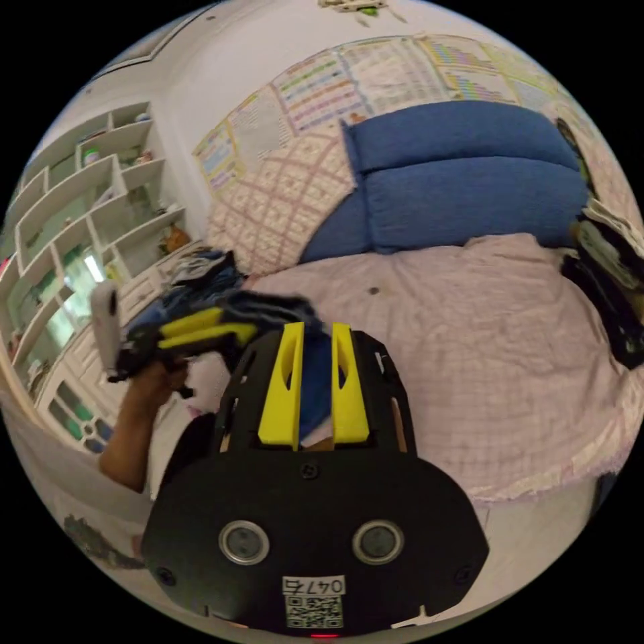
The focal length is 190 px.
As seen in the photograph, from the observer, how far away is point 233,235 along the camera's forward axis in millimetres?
1197

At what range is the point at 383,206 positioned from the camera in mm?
736

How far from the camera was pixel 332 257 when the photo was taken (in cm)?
99.4

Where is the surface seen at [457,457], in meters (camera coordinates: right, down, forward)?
(0.213, 0.206, 0.214)

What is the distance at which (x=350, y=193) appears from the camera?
79.4 cm

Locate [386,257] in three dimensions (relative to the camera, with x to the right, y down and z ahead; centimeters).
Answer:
(28.7, -33.7, 83.0)

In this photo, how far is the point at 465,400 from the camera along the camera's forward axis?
27.4 cm

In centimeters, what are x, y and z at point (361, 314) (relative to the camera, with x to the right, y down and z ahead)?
(11.0, -4.4, 56.9)

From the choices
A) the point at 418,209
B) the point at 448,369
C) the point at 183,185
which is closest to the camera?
the point at 448,369

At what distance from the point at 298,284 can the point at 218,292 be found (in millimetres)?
615

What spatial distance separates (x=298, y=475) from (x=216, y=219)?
1739 mm

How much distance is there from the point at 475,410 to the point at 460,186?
834 mm

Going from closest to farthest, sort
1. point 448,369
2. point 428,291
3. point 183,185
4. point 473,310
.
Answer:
point 448,369
point 473,310
point 428,291
point 183,185

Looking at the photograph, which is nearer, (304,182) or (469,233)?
(469,233)

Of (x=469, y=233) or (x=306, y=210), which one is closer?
(x=469, y=233)

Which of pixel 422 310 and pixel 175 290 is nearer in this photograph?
pixel 422 310

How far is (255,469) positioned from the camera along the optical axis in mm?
45

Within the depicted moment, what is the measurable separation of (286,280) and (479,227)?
0.983 m

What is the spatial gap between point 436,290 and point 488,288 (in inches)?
6.91

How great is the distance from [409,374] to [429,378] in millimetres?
43

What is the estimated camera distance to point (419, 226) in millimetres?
678

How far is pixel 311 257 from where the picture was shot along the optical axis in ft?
3.387

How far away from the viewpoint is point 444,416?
273 mm
